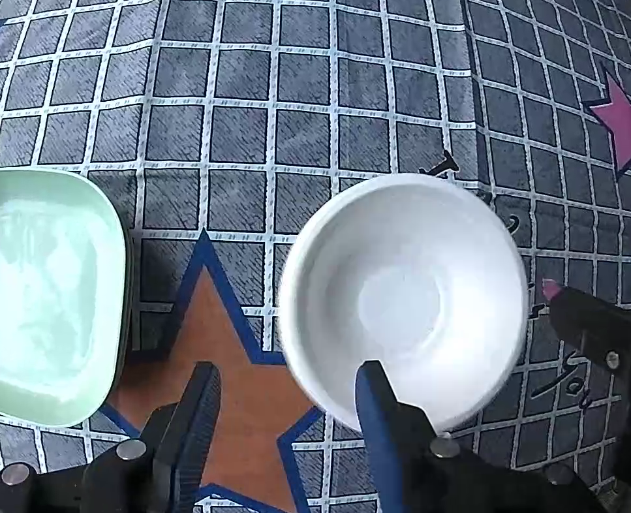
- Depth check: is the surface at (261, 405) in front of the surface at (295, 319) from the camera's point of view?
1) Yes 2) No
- 2)
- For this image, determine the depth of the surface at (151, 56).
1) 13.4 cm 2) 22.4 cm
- 2)
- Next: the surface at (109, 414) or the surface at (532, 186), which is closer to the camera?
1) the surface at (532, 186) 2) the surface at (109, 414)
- 2)
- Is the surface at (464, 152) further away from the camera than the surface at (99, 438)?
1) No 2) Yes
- 2)
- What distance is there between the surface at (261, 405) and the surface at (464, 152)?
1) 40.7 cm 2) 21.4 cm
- 2)
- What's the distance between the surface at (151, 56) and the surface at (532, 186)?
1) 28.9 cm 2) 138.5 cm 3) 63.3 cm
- 1)
